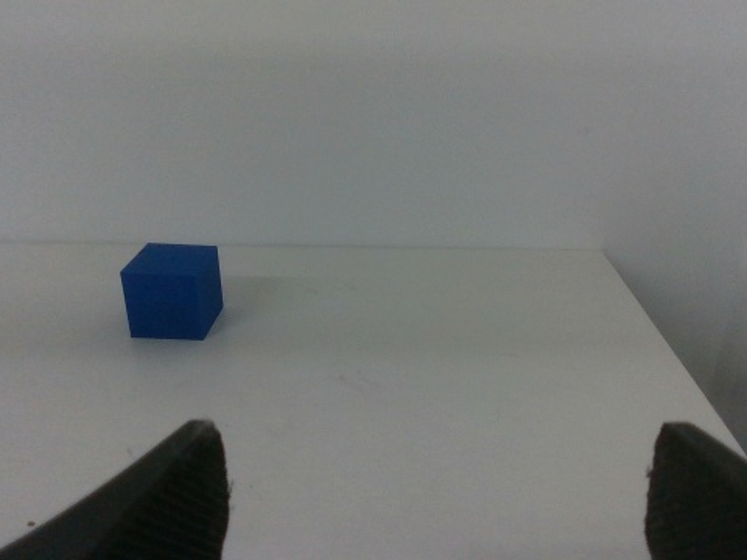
**Question:** whats the distance gripper tips -> the blue cube
I need it in mm. No need to be exact.
**Answer:** Approximately 392 millimeters

